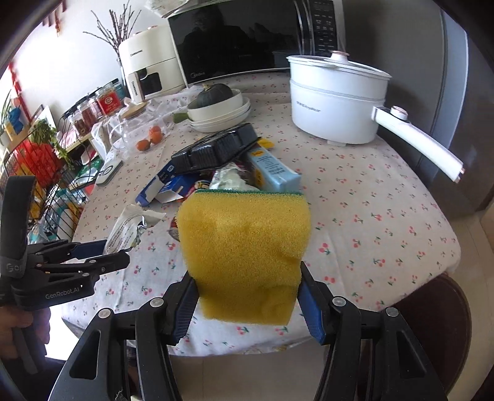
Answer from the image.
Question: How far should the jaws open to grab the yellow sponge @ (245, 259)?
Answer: 60mm

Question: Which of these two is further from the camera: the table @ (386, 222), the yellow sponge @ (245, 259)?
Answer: The table

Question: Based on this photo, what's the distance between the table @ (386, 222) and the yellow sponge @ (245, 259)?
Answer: 242mm

